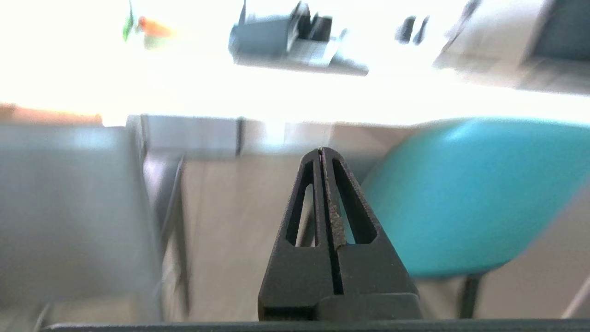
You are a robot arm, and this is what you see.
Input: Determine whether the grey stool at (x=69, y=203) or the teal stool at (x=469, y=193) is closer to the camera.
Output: That's the grey stool.
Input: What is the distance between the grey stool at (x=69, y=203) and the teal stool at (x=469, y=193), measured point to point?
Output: Best guess: 51.6 centimetres.
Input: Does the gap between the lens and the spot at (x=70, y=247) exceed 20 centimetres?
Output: Yes
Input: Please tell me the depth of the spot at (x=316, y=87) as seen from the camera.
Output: Depth: 35.8 centimetres.
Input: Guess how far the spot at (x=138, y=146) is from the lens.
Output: The camera is 35.6 centimetres from the spot at (x=138, y=146).
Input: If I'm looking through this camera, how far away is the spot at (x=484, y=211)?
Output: 44.1 centimetres or so.
